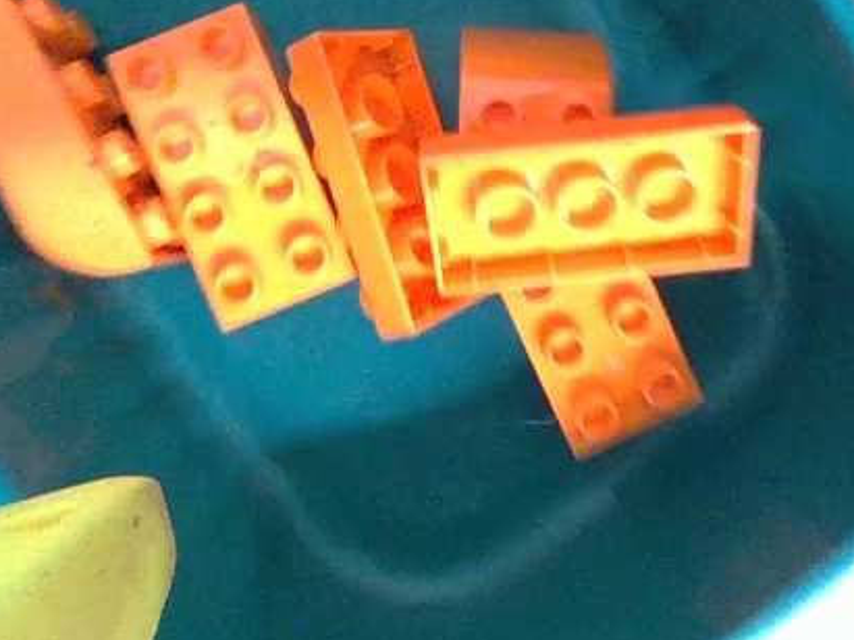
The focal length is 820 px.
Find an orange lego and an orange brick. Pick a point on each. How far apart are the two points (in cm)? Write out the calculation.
Orange lego: at (200, 86), depth ≈ 17.1 cm
Orange brick: at (653, 190), depth ≈ 16.5 cm
Gap in the image plane ≈ 9.6 cm
Depth gap = 17.1 − 16.5 = 0.6 cm
Total distance = √(gap in the image plane² + depth gap²) = √(9.6² + 0.6²) = 9.6 cm
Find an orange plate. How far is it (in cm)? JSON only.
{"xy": [38, 117], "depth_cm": 15.9}
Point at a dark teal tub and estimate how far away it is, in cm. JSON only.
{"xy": [404, 551], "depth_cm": 19.7}
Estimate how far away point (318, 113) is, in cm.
16.7
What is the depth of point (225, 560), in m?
0.168
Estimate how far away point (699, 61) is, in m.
0.187
